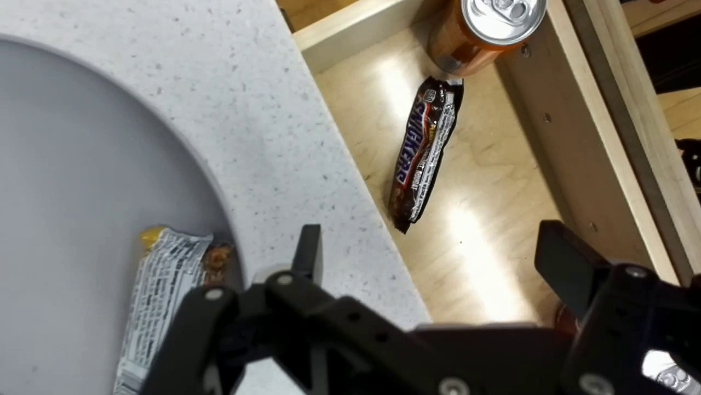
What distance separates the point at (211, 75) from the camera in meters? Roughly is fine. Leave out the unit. 0.21
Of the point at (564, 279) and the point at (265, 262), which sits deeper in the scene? point at (265, 262)
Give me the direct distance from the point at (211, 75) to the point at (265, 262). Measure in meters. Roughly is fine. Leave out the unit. 0.10
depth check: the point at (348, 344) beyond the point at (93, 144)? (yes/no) no
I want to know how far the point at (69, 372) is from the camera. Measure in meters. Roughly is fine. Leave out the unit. 0.22
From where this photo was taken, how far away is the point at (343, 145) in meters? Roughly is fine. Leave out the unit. 0.21
